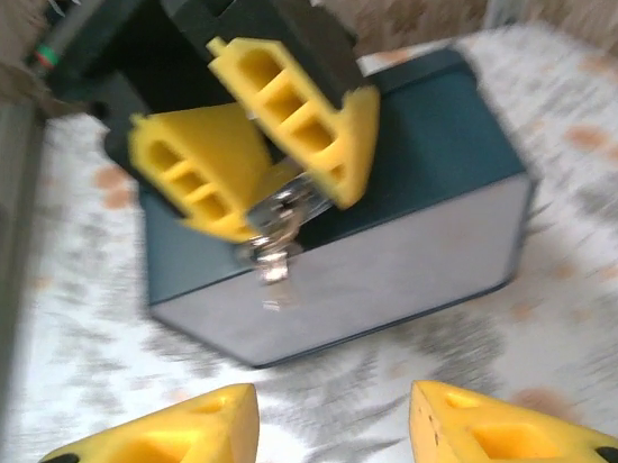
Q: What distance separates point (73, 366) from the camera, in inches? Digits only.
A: 12.2
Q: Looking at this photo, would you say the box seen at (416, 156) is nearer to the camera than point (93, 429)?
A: yes
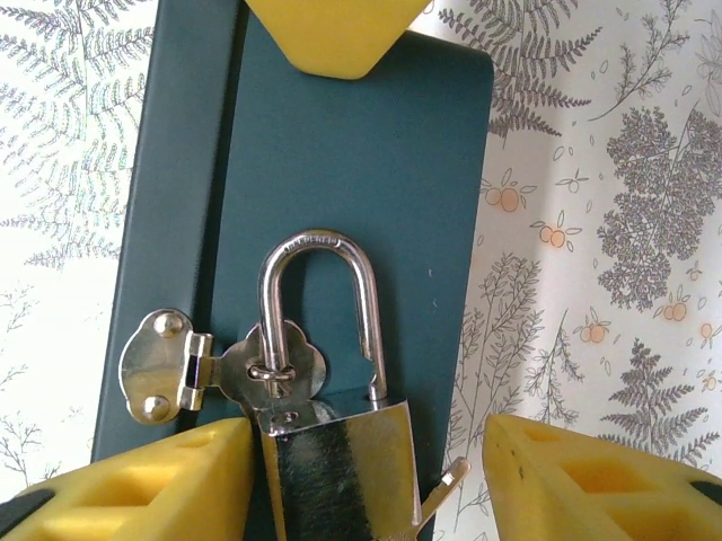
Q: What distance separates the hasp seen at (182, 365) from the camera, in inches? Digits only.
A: 3.6
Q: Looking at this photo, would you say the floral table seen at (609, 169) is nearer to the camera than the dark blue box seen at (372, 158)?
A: no
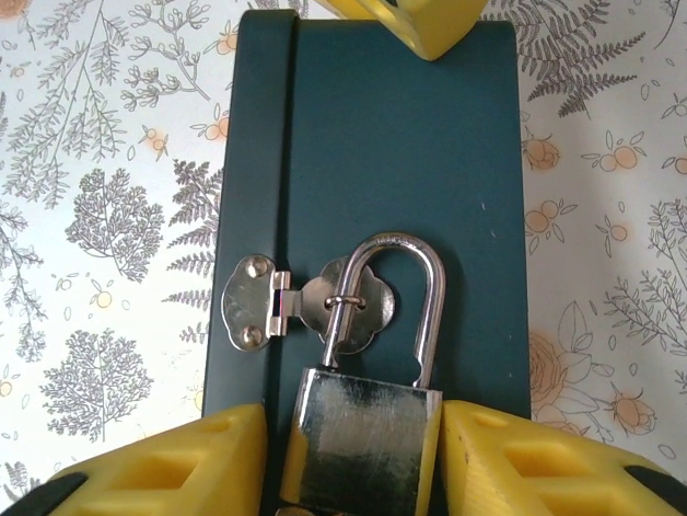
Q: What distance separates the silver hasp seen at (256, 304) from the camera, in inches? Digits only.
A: 3.9
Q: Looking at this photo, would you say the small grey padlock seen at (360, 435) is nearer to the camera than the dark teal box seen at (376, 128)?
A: yes
